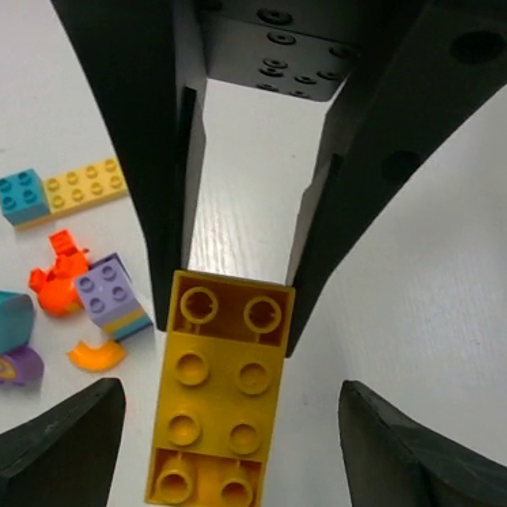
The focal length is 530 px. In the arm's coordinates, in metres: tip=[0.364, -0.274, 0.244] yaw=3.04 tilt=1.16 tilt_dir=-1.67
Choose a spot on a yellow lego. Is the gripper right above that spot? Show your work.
Yellow lego: at (219, 407)
Where the gripper would land: (229, 390)
Offset right in the image ≈ -0.001 m
Offset up in the image ≈ -0.005 m
Image right, in the arm's axes = (cos(yaw), sin(yaw)) = (cos(3.04), sin(3.04)) = (-0.995, 0.101)
Image up, in the arm's axes = (-sin(yaw), cos(yaw)) = (-0.101, -0.995)
Move = offset right × image right + offset up × image up = -0.001 × (-0.995, 0.101) + (-0.005) × (-0.101, -0.995) = (0.002, 0.005) m
Goal = tip + move = (0.364, -0.274) + (0.002, 0.005) = (0.366, -0.269) m
Length of the move = √(0.002² + 0.005²) = 0.005 m
Lined up (within 0.02 m)? 0.005 < 0.02, so yes
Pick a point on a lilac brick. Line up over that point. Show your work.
Lilac brick: at (113, 296)
Where the gripper would land: (229, 390)
Offset right in the image ≈ -0.085 m
Offset up in the image ≈ 0.090 m
Image right, in the arm's axes = (cos(yaw), sin(yaw)) = (cos(3.04), sin(3.04)) = (-0.995, 0.101)
Image up, in the arm's axes = (-sin(yaw), cos(yaw)) = (-0.101, -0.995)
Move = offset right × image right + offset up × image up = -0.085 × (-0.995, 0.101) + 0.090 × (-0.101, -0.995) = (0.075, -0.098) m
Goal = tip + move = (0.364, -0.274) + (0.075, -0.098) = (0.439, -0.372) m
Length of the move = √(0.075² + (-0.098)²) = 0.123 m
Lined up to begin with (within 0.02 m)? 0.123 ≥ 0.02, so no
